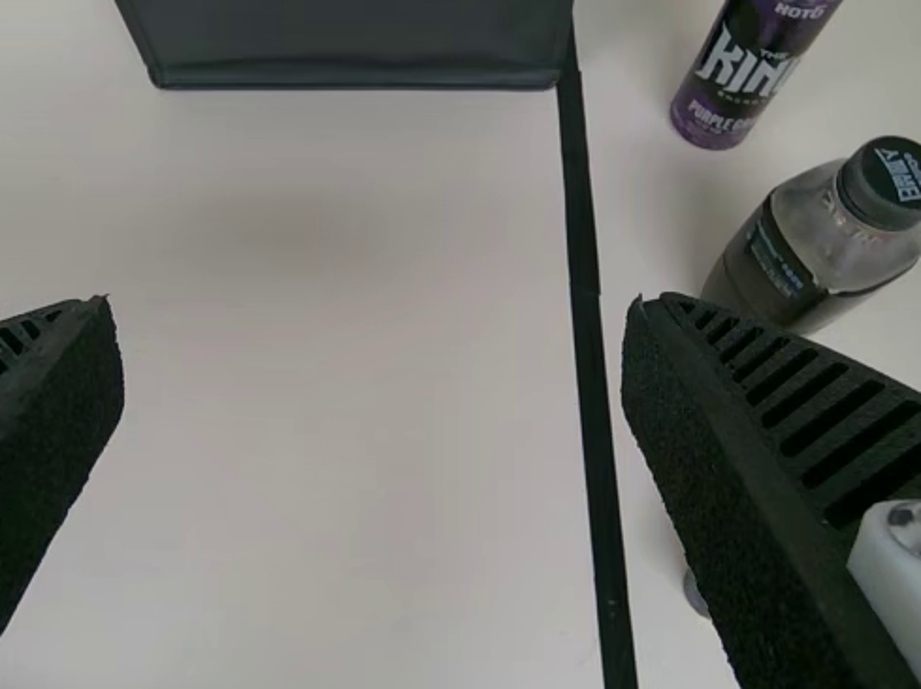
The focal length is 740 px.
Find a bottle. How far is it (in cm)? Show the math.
Position in the image: (835, 232)
Edges: (788, 181), (866, 297)
Span in pixels = √((866 - 788)² + (297 - 181)²) = 140 px
Actual span ≈ 6.5 cm
Depth = focal length · actual span / span in pixels = 740 · 6.5 / 140 = 34.4 cm
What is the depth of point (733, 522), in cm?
7.7
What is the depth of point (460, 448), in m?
0.427
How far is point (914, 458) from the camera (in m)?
0.074
